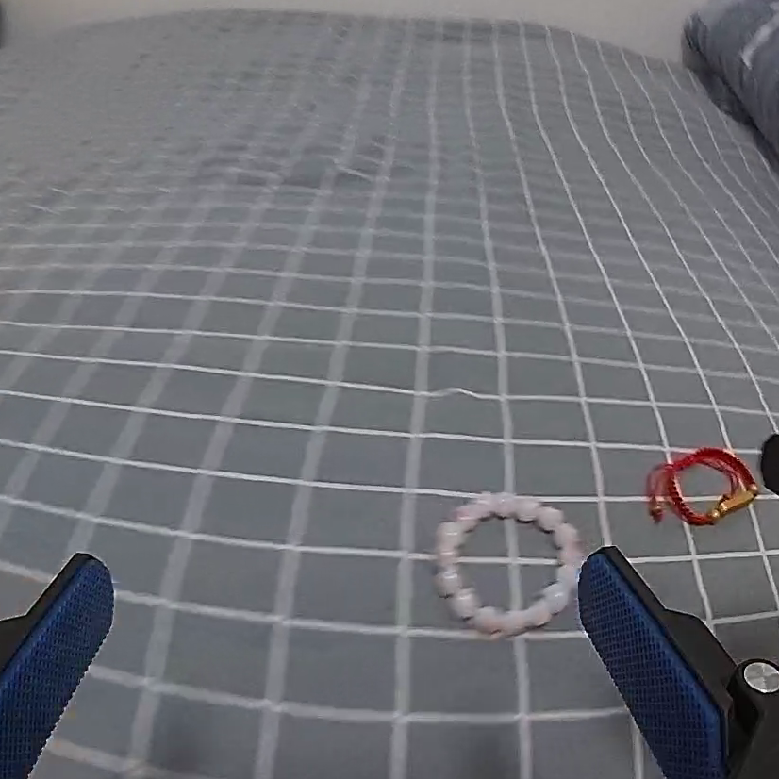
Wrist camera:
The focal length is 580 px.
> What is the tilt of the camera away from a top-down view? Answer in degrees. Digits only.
46
